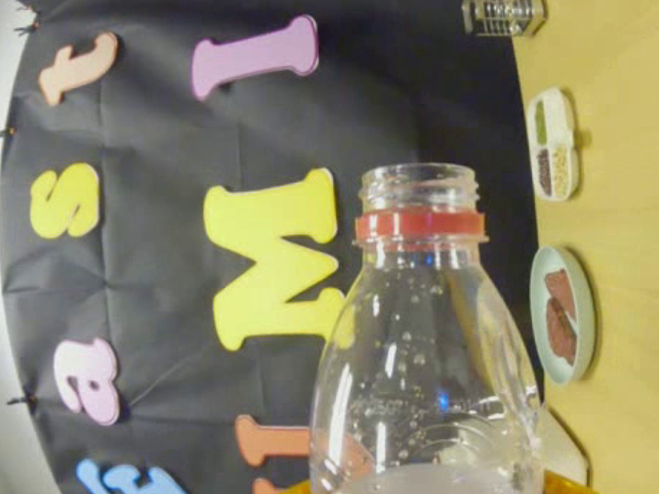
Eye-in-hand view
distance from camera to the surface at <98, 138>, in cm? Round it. 102
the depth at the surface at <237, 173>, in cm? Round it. 91
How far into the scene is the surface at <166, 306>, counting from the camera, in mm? 962
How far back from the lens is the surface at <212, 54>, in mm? 928
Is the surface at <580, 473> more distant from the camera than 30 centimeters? yes
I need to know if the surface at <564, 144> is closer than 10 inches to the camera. no
